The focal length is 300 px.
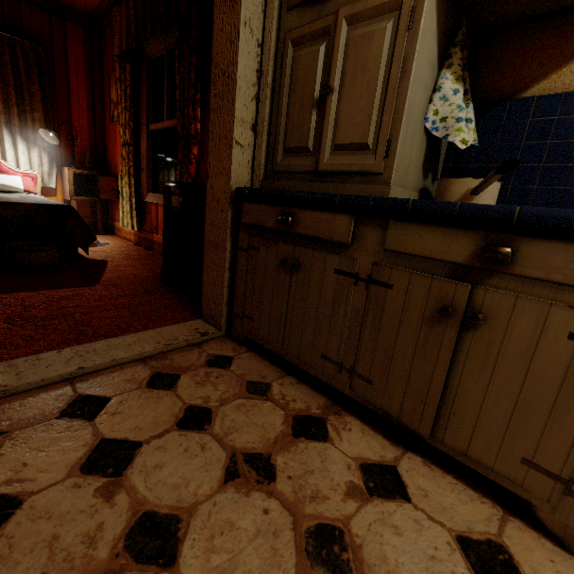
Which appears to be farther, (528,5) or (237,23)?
(237,23)

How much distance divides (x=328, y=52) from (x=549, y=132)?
2.98 ft

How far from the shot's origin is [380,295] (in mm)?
1021

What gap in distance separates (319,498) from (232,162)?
4.53 ft

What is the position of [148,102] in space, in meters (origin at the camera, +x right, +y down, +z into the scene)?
(-1.59, -2.12, 3.42)

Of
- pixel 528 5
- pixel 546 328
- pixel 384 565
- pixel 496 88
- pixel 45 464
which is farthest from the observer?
pixel 496 88

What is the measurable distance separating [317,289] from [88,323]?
4.35ft

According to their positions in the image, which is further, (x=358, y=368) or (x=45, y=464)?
(x=358, y=368)

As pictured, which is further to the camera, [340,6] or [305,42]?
[305,42]

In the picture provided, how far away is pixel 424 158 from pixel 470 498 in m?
1.20

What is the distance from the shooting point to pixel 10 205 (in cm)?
256

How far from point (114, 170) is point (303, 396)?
461 centimetres

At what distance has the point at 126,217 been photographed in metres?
3.90

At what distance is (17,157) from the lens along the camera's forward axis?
3.85 metres

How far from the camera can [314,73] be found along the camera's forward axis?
4.15 feet

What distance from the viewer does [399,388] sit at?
1.00 m

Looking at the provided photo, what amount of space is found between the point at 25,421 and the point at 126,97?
12.2ft

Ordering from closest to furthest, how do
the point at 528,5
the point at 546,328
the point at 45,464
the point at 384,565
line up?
the point at 384,565, the point at 546,328, the point at 45,464, the point at 528,5

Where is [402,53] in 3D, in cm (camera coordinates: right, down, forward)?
(39, -79, 102)

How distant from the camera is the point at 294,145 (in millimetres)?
1387

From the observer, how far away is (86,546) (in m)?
0.65

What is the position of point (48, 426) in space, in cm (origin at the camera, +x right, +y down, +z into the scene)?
(-76, 44, 95)

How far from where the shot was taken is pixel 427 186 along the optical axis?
1.35 metres
